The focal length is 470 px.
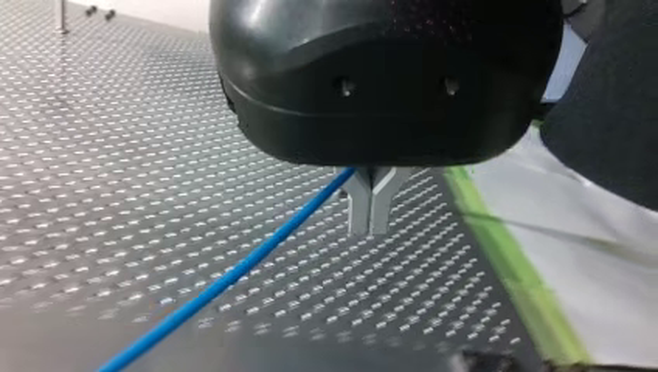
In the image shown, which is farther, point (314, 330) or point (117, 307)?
point (314, 330)

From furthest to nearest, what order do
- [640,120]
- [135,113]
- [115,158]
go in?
[640,120] > [135,113] > [115,158]

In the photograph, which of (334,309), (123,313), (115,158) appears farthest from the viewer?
(115,158)

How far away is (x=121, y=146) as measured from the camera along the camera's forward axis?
475 millimetres

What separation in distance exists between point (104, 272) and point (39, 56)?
1.345ft

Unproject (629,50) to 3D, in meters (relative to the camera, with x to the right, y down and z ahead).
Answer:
(0.498, -0.254, 0.796)

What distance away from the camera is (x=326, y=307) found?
36.4cm

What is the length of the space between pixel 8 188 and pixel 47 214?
1.80 inches

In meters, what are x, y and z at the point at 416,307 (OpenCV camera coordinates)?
(0.069, 0.090, 0.394)

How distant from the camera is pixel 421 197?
1.844 feet

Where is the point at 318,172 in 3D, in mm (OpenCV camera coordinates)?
(-18, -32, 543)

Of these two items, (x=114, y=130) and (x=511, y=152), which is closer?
(x=114, y=130)

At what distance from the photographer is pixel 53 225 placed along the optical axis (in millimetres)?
357

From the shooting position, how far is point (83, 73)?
0.589m

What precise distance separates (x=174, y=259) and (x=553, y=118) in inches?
33.57

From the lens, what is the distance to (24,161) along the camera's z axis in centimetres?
41.0

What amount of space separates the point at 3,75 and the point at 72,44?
151 millimetres

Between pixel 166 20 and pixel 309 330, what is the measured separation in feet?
2.478

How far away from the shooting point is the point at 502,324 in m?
0.407

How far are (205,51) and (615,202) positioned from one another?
706mm

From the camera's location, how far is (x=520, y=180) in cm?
70.9

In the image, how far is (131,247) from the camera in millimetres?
359

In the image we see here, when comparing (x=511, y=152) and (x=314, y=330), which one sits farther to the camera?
(x=511, y=152)
